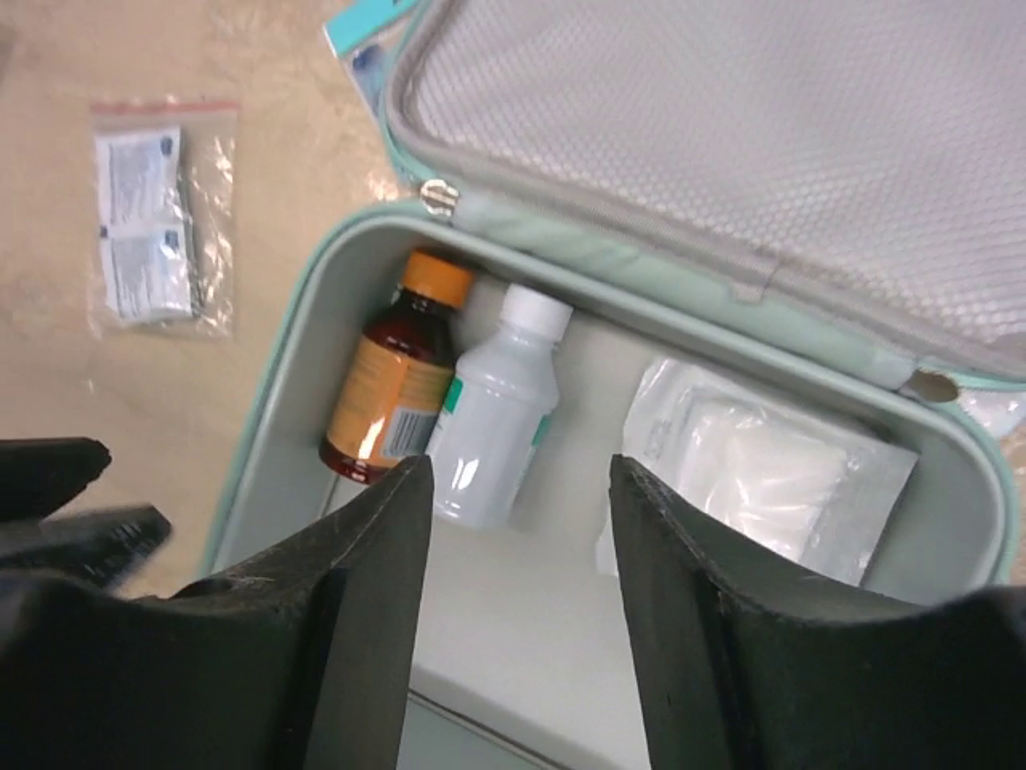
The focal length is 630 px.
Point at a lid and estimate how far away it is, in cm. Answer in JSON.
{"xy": [436, 279], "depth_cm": 26.1}
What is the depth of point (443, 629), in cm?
30.5
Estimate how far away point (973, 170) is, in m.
0.189
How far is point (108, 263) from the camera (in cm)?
33.2
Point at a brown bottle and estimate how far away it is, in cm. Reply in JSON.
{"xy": [401, 376], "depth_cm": 25.8}
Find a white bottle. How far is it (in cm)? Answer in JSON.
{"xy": [504, 392], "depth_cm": 25.0}
